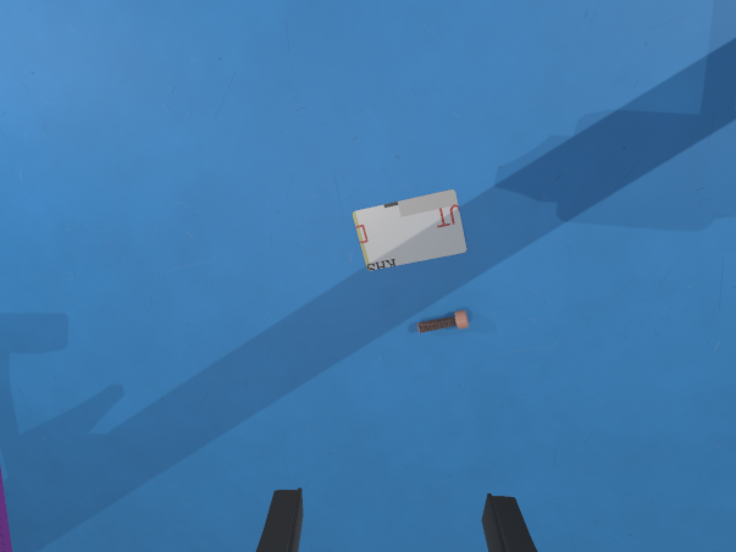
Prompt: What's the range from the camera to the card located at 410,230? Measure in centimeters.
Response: roughly 38.5 centimeters

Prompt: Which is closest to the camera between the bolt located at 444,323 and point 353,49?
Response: point 353,49

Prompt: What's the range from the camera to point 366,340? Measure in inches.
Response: roughly 16.9 inches

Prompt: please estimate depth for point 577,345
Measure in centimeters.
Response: roughly 40.2 centimeters

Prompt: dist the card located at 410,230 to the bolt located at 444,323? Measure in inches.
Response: roughly 3.4 inches

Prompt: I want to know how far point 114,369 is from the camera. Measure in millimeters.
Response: roughly 487 millimeters

